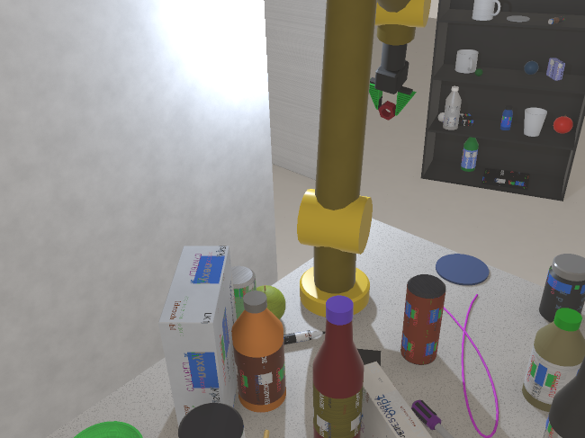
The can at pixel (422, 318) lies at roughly 83.0 centimetres from the camera.
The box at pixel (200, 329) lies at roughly 66.3 centimetres from the camera.
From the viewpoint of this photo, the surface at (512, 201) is 264.9 centimetres away.
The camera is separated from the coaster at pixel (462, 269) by 107.4 centimetres.
